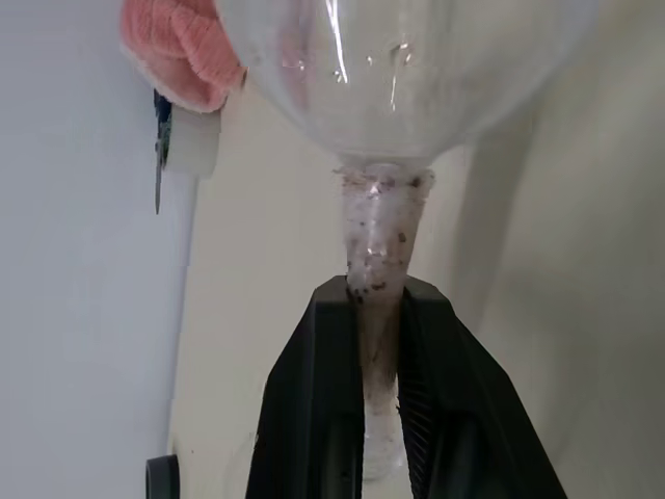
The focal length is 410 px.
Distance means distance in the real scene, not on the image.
What's the straight distance from the spot at pixel (x=162, y=89) over to the spot at pixel (x=600, y=150)?
=> 0.352 meters
What depth does the camera see the spot at pixel (x=600, y=150) at?
=> 0.085 meters
Is the spot at pixel (x=358, y=167) less than 0.1 meters away from where the picture was taken?
=> yes
i need the depth for the spot at pixel (x=413, y=453)
=> 0.072 meters
Which is nearer to us in this shot, the spot at pixel (x=162, y=89) or the spot at pixel (x=376, y=304)?
=> the spot at pixel (x=376, y=304)
